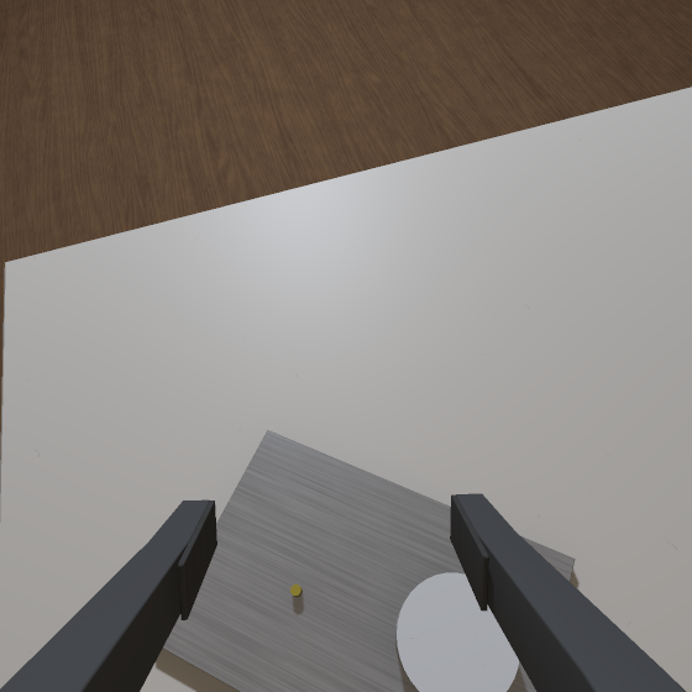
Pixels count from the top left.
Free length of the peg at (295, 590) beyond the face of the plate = 6 mm
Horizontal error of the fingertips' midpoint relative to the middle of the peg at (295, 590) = 28 mm
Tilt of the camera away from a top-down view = 31°
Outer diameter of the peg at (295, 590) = 5 mm
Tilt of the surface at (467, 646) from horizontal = 0°
